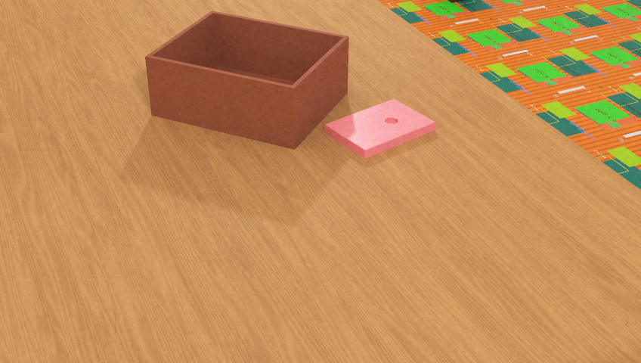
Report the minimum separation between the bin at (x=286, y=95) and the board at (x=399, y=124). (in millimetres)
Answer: 13
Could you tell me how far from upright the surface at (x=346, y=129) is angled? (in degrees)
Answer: 90
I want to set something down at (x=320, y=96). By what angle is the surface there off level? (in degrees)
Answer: 90
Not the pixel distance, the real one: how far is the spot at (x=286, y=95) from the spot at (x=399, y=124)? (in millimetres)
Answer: 126
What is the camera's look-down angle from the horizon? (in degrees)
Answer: 33
